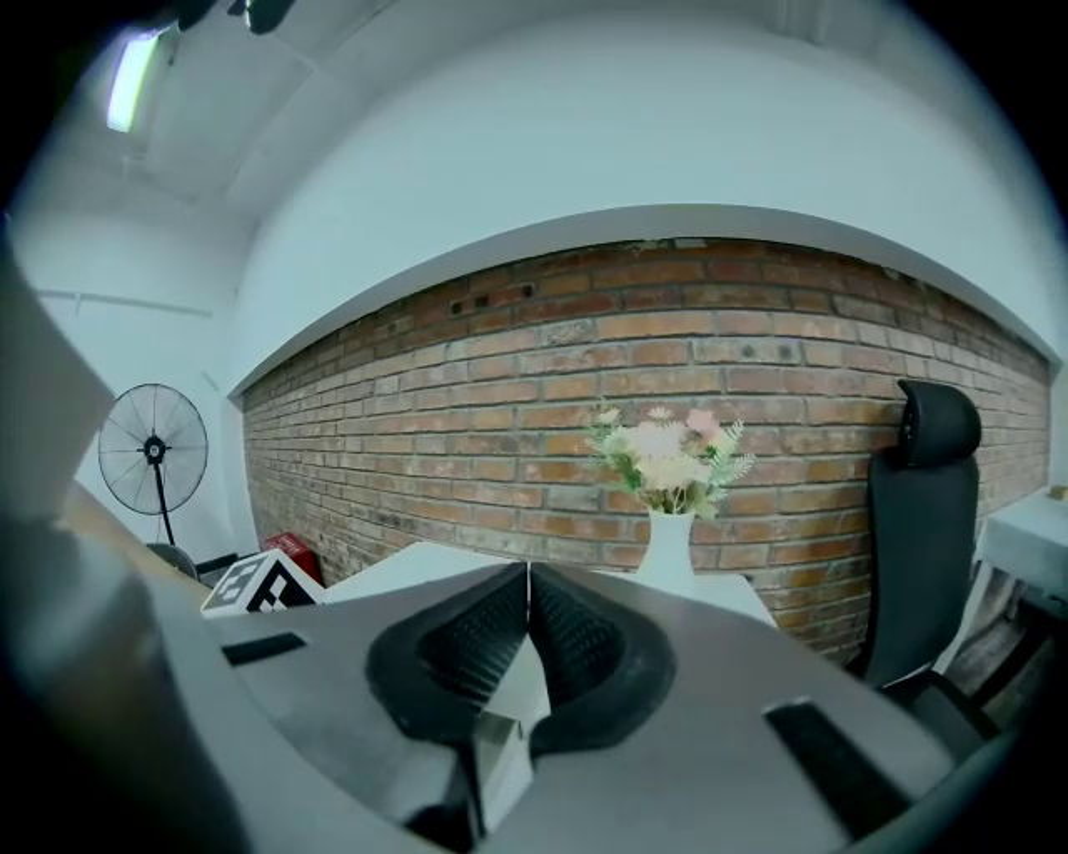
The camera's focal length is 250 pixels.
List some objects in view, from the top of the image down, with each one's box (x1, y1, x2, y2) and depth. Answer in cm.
1. flower bouquet: [587, 407, 754, 584], 25.4 cm
2. white vase: [637, 509, 694, 585], 27.7 cm

